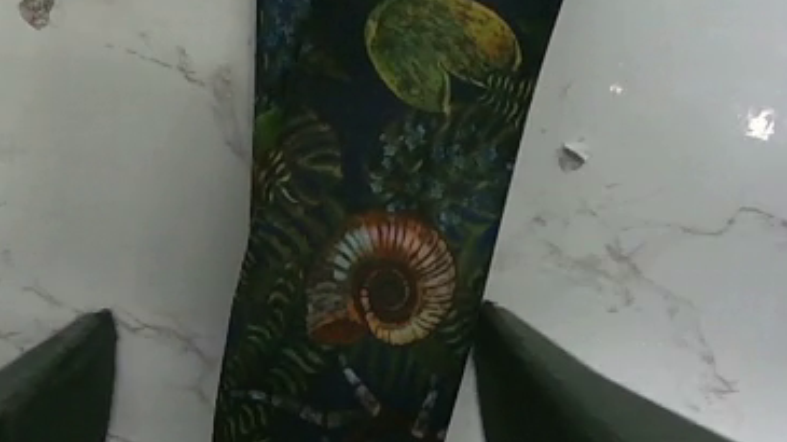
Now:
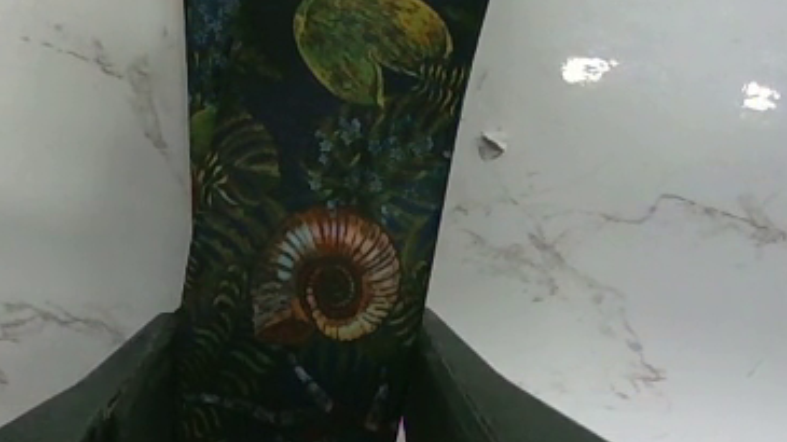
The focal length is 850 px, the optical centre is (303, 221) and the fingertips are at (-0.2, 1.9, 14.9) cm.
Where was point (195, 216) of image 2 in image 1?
[254, 213]
